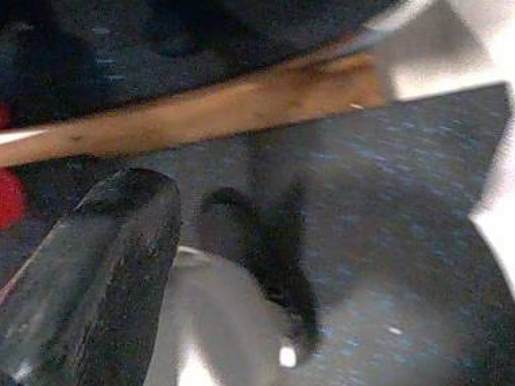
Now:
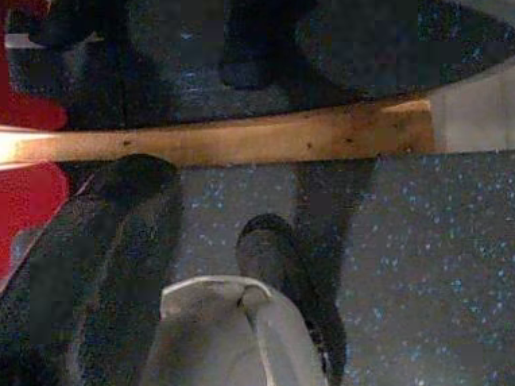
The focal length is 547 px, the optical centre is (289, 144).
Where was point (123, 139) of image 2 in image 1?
[71, 133]
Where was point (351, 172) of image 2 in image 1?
[300, 134]
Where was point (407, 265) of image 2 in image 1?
[367, 218]
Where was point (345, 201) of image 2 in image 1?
[297, 165]
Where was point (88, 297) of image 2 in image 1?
on the gripper
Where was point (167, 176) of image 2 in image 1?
on the gripper
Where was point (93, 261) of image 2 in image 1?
on the gripper
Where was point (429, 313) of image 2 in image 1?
[394, 263]
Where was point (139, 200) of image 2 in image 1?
on the gripper
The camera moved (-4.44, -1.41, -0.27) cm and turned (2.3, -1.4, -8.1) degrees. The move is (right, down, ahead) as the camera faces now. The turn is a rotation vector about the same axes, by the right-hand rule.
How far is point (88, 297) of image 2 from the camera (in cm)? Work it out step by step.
Same point in image 1: it moves with the camera, so can't triangulate
Estimated depth ≈ 6.2 cm
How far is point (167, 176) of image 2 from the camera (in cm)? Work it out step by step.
Same point in image 1: it moves with the camera, so can't triangulate
Estimated depth ≈ 9.4 cm
